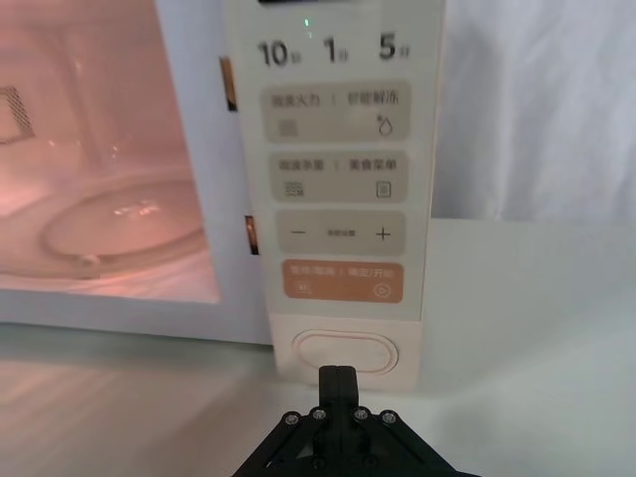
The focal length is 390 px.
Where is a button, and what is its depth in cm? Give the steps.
Pixel: (372, 353)
Opposite edges: (293, 347), (398, 356)
Span in pixels = sqrt((398 - 293)^2 + (356 - 347)^2) = 105 px
True span ≈ 5.7 cm
Depth = focal length * true span / span in pixels = 390 * 5.7 / 105 = 21.2 cm
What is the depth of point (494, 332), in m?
0.28
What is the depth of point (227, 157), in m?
0.17
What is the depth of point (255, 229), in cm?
18.6
